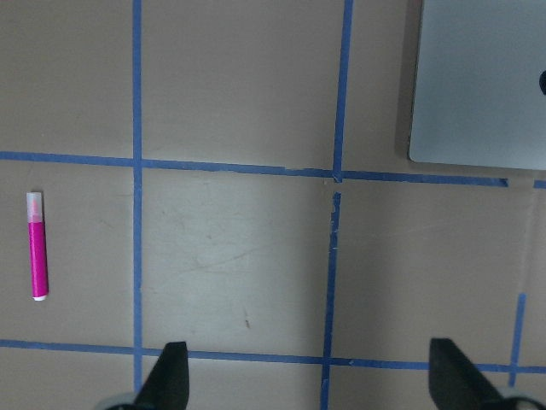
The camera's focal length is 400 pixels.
Q1. How distant is the surface at (162, 126) from the surface at (204, 44)? (in inches) Return JSON.
A1. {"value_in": 4.2}

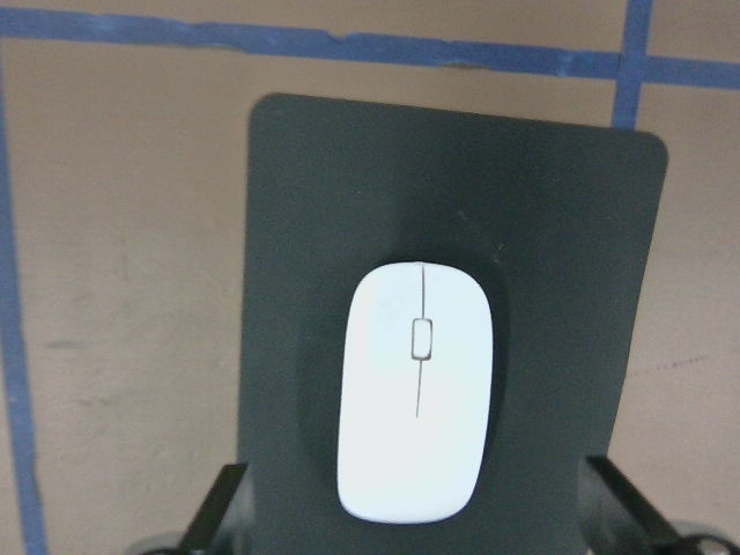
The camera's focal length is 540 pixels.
Q2. How distant is the surface at (110, 523) from the surface at (280, 248)? (in inches) Return JSON.
A2. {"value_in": 5.7}

